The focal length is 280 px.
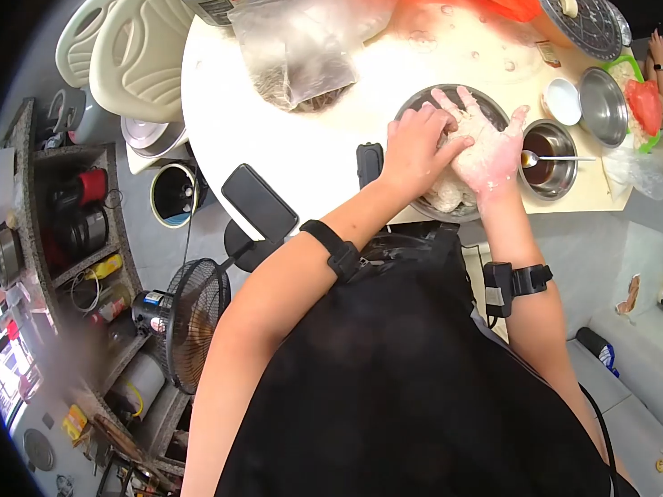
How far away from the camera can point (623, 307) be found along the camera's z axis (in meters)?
1.247

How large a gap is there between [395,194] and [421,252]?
15.6cm

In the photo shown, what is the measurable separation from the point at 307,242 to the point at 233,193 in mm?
301

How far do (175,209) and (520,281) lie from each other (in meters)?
1.294

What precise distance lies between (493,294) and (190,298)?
71.1 cm

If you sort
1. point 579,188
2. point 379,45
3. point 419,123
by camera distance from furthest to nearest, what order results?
point 579,188 → point 379,45 → point 419,123

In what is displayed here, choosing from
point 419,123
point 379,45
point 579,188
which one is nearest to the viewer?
point 419,123

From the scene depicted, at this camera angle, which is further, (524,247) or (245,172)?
(245,172)

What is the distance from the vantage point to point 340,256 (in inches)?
11.49

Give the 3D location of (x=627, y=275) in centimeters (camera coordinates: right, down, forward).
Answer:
(227.8, 18.9, 121.2)

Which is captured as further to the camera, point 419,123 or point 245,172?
point 245,172

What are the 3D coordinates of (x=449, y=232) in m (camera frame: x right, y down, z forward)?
(0.195, -0.029, 0.431)

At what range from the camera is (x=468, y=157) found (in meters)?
0.324

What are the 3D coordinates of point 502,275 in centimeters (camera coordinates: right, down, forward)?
(19.7, 3.0, 27.7)

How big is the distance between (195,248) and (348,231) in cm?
123.1

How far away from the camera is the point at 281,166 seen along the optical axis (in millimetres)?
517

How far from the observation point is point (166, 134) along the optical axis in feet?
2.666

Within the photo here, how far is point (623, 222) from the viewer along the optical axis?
3.660 ft

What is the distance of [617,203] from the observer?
46.5cm

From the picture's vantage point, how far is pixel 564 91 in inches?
14.23

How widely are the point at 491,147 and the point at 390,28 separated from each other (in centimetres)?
35.0

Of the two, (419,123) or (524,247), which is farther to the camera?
(419,123)

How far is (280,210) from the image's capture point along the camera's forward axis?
1.742ft
